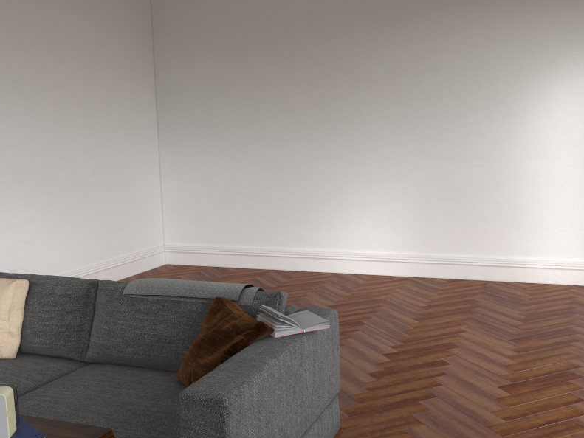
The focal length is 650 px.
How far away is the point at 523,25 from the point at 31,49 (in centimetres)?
467

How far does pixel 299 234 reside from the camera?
7482mm

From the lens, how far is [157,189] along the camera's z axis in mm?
8047

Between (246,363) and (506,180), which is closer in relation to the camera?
(246,363)

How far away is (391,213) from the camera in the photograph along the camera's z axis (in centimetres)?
703

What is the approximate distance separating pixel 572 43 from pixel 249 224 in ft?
13.0

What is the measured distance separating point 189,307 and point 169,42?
5.23m

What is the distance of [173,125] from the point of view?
7.94 meters

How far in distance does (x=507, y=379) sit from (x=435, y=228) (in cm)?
299

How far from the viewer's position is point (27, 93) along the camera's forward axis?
6109 millimetres

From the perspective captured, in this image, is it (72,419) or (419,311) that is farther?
(419,311)

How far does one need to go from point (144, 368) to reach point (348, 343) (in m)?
1.86

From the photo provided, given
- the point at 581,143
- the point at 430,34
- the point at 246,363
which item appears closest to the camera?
the point at 246,363

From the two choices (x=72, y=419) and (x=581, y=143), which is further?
(x=581, y=143)

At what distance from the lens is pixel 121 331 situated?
11.3ft

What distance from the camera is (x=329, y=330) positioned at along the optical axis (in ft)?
10.7

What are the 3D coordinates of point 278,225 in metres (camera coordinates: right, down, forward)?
(-0.15, 0.07, 7.57)

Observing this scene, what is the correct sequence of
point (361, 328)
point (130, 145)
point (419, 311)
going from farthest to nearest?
point (130, 145)
point (419, 311)
point (361, 328)

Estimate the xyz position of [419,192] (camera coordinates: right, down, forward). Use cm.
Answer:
(135, -28, 689)

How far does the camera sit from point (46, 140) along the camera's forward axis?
20.8 ft

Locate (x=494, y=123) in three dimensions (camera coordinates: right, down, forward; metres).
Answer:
(2.04, -0.96, 6.51)

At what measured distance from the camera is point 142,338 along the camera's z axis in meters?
3.39

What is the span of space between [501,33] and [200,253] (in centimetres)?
421
